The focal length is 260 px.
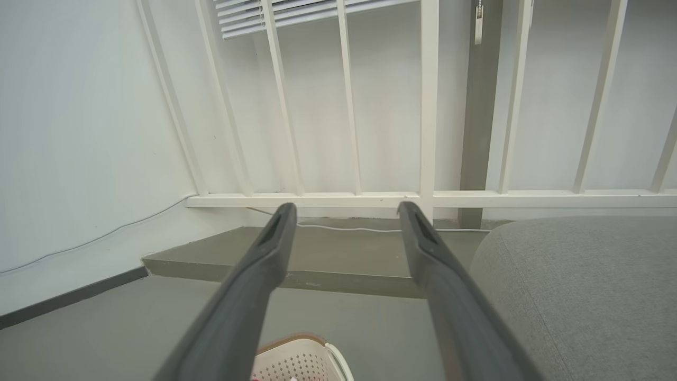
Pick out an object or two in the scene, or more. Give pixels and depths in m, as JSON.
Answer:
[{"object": "cushion", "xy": [582, 290], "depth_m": 0.282}]

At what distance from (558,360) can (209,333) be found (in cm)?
33.4

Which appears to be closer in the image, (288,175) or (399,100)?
(399,100)

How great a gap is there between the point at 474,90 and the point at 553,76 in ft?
0.733

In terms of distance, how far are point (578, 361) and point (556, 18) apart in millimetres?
855

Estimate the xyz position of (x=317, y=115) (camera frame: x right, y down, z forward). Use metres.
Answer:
(-0.076, -0.282, 0.985)

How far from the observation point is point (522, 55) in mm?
572

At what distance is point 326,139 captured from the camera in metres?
1.014

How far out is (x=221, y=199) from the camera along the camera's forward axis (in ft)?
3.018

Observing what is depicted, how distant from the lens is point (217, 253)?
92.3 centimetres

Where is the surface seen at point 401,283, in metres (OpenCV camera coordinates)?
(0.175, 0.260, 0.711)

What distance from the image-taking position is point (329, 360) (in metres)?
0.465

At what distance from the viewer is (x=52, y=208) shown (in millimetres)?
766

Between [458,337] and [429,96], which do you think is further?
[429,96]

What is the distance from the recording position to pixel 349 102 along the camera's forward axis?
2.293 ft

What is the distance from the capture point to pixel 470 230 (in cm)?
87.6

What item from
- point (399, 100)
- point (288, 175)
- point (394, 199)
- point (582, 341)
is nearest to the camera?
point (582, 341)

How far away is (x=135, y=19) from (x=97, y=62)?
6.67 inches
